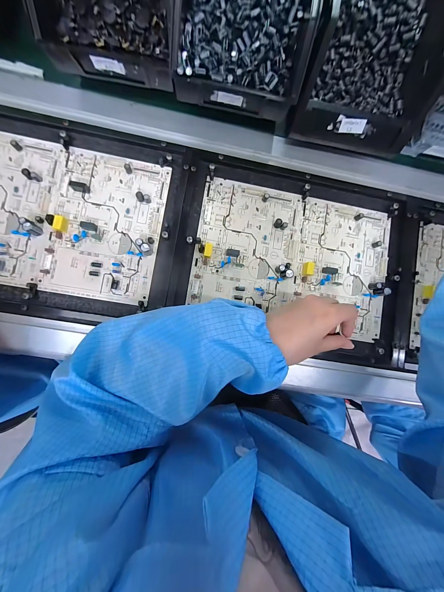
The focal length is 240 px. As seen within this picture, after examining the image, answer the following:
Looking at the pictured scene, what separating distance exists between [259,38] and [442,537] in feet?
1.64

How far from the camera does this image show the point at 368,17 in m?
0.30

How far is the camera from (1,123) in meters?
0.33

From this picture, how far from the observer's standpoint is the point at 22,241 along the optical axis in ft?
1.04

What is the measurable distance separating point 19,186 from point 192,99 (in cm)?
25.3

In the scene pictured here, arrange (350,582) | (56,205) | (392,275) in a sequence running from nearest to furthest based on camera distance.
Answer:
1. (350,582)
2. (56,205)
3. (392,275)

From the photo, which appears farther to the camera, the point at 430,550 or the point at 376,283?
the point at 376,283

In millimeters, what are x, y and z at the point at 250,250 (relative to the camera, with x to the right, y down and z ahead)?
(42, -66, 353)

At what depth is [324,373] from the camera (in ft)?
1.13

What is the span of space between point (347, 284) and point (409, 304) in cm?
10.0

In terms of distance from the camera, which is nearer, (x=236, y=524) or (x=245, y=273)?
(x=236, y=524)

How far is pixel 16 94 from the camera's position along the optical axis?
0.32 m

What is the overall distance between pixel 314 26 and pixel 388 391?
0.45 metres

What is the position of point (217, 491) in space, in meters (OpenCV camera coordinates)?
(-0.004, 0.148, 0.185)

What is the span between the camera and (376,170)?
14.86 inches

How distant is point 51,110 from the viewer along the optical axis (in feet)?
1.07

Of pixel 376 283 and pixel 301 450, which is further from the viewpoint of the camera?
pixel 376 283

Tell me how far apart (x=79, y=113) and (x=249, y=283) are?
330 mm

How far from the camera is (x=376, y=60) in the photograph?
0.32 metres

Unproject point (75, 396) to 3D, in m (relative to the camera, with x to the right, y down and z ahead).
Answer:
(-0.149, 0.102, 0.247)

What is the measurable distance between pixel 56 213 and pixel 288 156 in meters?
0.33

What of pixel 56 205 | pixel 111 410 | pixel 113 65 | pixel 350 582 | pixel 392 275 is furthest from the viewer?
pixel 392 275

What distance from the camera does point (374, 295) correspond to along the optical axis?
36.2 centimetres
